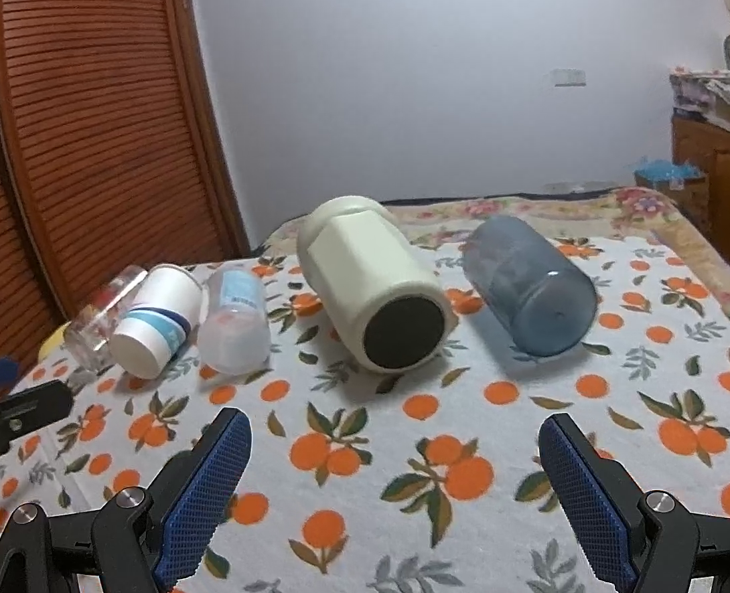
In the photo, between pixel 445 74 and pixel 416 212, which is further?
pixel 445 74

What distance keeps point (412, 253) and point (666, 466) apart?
198mm

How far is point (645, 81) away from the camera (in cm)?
154.8

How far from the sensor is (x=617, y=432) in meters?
0.179

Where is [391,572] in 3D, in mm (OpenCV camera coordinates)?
(9, 116, 146)

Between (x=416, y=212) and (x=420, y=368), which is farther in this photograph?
(x=416, y=212)

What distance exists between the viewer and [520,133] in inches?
74.62

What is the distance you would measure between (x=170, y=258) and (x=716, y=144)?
2.163m

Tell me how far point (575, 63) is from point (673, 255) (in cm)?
187.9

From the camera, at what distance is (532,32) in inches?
63.20

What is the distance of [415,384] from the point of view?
0.251 metres

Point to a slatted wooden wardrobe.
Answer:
(38, 93)

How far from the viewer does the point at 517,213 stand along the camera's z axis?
1.210 metres

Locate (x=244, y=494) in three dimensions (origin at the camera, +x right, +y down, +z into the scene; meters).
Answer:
(-0.066, 0.105, 0.195)

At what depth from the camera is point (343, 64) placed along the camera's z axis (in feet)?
6.264

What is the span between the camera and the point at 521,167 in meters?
1.985

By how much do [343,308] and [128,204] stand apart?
0.979 m

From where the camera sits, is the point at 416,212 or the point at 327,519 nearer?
the point at 327,519
